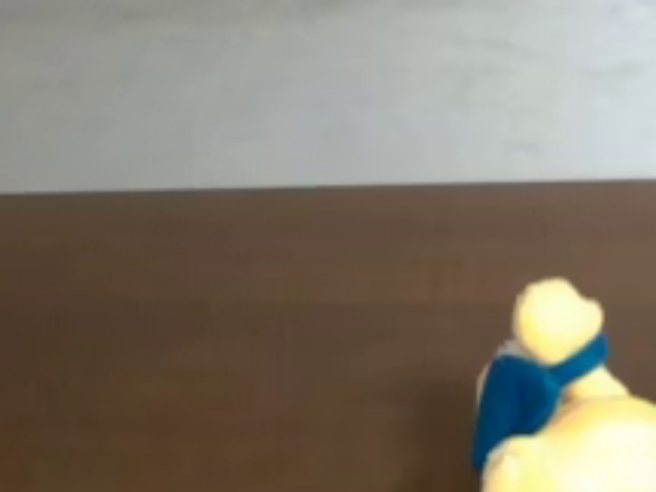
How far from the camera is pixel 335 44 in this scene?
2.028 feet

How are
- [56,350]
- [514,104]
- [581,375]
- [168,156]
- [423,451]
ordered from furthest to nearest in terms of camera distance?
[168,156]
[514,104]
[56,350]
[423,451]
[581,375]

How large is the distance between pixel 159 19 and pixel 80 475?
329 millimetres

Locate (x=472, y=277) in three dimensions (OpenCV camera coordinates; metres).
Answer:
(0.077, 0.018, 0.527)

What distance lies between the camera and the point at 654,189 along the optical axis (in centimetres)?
59.8

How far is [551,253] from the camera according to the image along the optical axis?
541mm

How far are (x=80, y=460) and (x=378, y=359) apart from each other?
0.470 feet

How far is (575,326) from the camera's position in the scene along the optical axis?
338mm

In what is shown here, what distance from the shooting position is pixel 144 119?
0.671 meters

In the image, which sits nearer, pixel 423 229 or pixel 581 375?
pixel 581 375

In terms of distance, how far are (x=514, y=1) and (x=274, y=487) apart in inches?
13.14

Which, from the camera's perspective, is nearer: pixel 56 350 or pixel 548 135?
pixel 56 350

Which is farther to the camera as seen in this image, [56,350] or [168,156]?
[168,156]

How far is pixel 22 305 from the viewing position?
0.558 metres

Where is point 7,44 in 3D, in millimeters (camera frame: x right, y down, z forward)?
(-215, -135, 668)

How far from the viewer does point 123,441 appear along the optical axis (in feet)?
1.406

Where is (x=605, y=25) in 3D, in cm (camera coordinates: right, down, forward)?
(16.0, -12.6, 57.8)

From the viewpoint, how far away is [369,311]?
0.506 metres

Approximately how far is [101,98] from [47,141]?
57 mm

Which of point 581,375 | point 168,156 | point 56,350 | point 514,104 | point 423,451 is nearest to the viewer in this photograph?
point 581,375

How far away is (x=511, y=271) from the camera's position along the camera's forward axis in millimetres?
528

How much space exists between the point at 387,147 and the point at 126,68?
180mm

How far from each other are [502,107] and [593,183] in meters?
0.074
